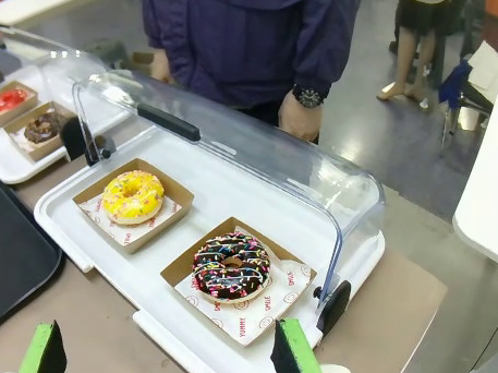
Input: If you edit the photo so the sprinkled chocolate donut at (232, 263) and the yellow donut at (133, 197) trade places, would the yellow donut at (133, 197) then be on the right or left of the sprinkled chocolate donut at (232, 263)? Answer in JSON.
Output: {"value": "right"}
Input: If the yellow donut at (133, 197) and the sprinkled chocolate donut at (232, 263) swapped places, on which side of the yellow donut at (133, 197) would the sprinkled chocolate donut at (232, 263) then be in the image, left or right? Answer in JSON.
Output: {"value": "left"}
